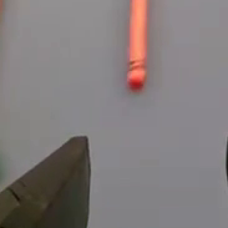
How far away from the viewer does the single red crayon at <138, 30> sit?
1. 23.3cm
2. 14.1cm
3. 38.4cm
1
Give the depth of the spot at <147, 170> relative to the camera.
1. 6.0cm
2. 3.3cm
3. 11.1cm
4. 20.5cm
4
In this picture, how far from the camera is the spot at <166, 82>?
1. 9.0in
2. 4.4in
1
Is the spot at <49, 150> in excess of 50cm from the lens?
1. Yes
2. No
2
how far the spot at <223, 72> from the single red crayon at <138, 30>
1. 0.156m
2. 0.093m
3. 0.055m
3
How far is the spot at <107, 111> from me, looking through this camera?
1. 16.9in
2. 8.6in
2
